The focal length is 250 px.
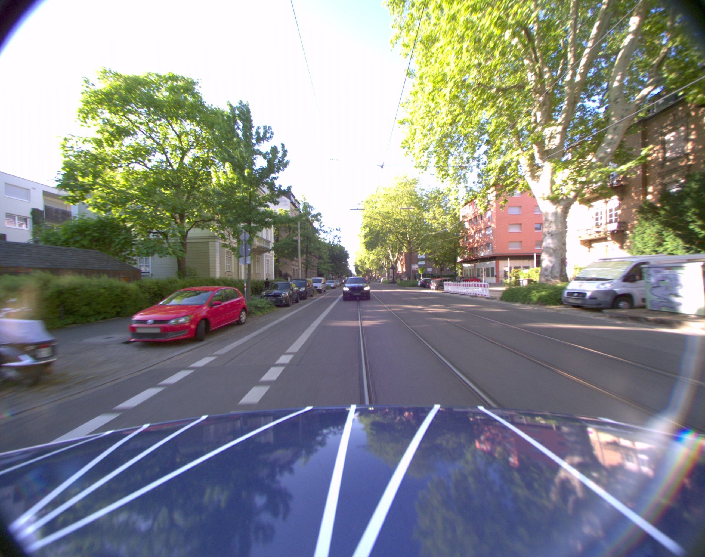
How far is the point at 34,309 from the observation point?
6.96 metres

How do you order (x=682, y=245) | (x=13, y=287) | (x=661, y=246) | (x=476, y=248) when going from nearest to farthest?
(x=13, y=287)
(x=682, y=245)
(x=661, y=246)
(x=476, y=248)

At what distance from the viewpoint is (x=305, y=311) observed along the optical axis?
43.6 ft

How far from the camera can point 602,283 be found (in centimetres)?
992

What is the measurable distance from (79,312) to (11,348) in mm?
6180

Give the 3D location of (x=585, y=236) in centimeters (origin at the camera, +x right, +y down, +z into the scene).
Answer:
(2201, -421, 2352)

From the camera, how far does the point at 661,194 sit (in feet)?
49.5

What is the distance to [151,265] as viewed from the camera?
1929 centimetres

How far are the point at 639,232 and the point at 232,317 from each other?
2350cm

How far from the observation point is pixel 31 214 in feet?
81.1

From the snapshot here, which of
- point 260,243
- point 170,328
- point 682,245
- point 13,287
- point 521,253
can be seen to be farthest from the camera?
point 521,253

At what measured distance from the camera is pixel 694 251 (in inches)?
527

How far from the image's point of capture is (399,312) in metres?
12.2

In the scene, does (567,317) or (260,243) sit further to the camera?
(260,243)

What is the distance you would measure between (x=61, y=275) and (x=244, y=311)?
22.2 feet

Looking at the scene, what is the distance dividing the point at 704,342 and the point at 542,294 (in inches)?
255

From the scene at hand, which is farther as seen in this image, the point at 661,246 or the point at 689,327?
the point at 661,246

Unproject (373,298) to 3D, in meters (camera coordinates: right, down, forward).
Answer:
(1.64, 1.44, 20.22)

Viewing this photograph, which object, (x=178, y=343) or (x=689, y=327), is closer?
(x=178, y=343)

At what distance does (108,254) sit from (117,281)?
2.74 meters

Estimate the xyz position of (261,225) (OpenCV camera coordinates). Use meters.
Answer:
(-4.32, -2.62, 11.56)

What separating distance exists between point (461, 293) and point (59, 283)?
23.3m

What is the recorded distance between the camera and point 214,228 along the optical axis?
16.0m
